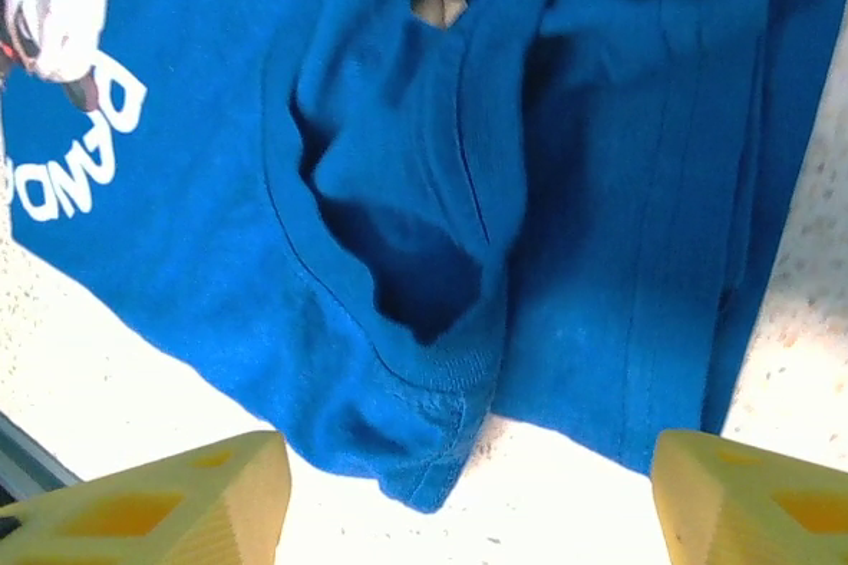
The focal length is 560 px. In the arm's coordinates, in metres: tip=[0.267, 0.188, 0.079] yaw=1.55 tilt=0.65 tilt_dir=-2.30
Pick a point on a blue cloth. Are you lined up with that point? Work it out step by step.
Blue cloth: at (393, 225)
Spot straight below the gripper: (583, 372)
Offset right in the picture ≈ -0.043 m
Offset up in the picture ≈ 0.038 m
Picture right, in the arm's axes = (cos(yaw), sin(yaw)) = (cos(1.55), sin(1.55)) = (0.021, 1.000)
Picture up, in the arm's axes = (-sin(yaw), cos(yaw)) = (-1.000, 0.021)
Move = offset right × picture right + offset up × picture up = -0.043 × (0.021, 1.000) + 0.038 × (-1.000, 0.021) = (-0.039, -0.042) m
Target = tip + move = (0.267, 0.188) + (-0.039, -0.042) = (0.228, 0.146) m
Distance to move = √((-0.039)² + (-0.042)²) = 0.057 m
Lined up (within 0.02 m)? 0.057 ≥ 0.02, so no
